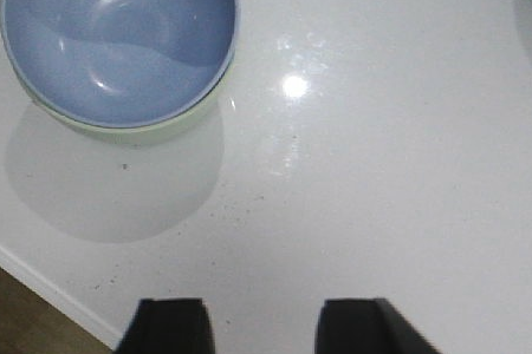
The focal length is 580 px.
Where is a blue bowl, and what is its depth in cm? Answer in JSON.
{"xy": [118, 8], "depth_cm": 39.2}
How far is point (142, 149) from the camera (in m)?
0.383
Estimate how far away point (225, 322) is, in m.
0.342
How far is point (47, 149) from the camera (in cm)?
37.9
